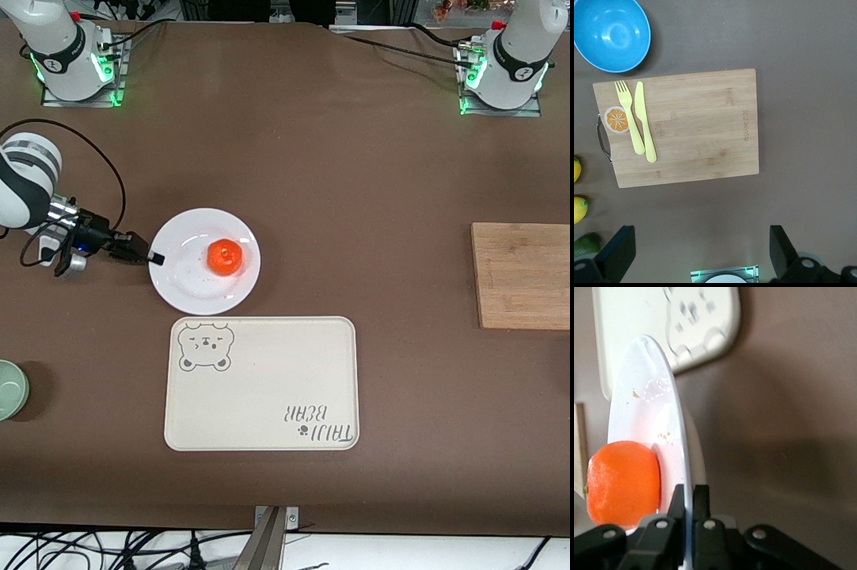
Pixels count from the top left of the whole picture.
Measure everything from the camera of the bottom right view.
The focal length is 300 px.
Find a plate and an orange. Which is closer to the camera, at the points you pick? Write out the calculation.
Plate: at (653, 408), depth ≈ 26.9 cm
Orange: at (623, 484), depth ≈ 23.4 cm
Depths: 23.4 < 26.9
Answer: orange
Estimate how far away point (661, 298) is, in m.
0.329
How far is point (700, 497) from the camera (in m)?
0.143
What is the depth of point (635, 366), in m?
0.256
